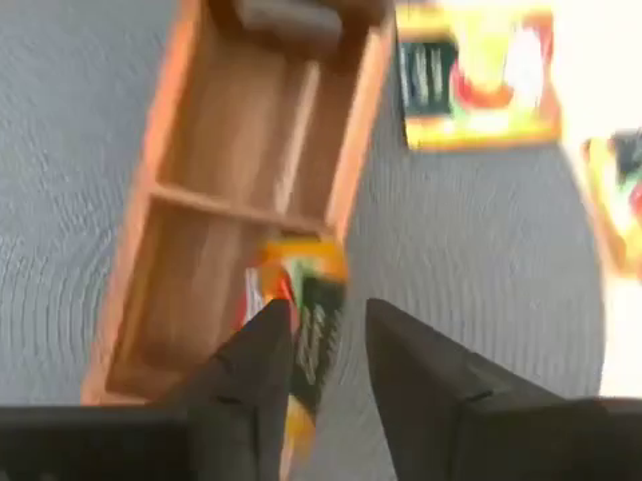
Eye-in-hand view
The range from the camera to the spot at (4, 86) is 19.3 cm.
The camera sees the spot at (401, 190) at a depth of 21.0 cm.
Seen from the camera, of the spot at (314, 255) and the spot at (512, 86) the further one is the spot at (512, 86).
